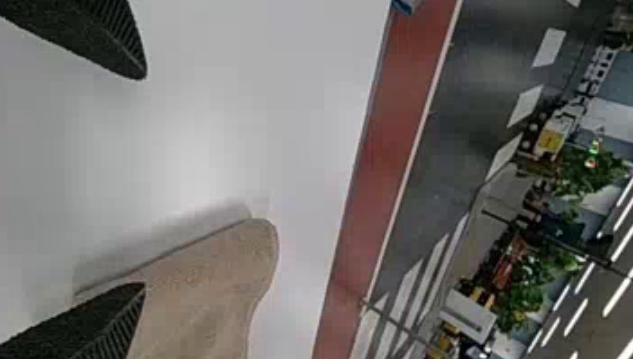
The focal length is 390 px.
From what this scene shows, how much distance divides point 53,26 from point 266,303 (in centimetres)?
39.1

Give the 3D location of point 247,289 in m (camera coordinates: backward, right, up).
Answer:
(-0.374, -0.066, -0.106)

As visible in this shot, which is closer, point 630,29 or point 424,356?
point 424,356

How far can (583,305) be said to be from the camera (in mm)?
8739

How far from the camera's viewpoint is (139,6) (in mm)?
211

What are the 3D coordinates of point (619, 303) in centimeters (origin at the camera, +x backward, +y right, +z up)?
(-660.1, 503.6, -207.2)

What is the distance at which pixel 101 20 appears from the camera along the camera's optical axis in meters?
0.14

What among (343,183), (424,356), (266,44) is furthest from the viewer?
(424,356)

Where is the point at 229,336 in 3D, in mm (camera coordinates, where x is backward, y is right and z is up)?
(-391, -88, -159)

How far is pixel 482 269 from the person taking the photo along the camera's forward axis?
957.2cm

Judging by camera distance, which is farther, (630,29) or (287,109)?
(630,29)

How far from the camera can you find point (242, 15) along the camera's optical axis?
268 millimetres

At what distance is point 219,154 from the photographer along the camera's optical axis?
304 mm

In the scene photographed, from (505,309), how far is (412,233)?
6.68 m

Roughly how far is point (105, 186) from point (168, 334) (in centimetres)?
15.4

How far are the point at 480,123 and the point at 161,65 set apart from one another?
4.61 meters

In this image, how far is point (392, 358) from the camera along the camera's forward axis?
5795mm

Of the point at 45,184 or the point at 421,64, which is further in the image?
the point at 421,64

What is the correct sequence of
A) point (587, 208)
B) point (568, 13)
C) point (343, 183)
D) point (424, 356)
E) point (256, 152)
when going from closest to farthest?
point (256, 152), point (343, 183), point (568, 13), point (424, 356), point (587, 208)

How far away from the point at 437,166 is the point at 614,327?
499.1cm

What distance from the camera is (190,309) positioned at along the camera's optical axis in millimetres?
324

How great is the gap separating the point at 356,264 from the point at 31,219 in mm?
2984

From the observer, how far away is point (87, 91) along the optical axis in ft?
0.68
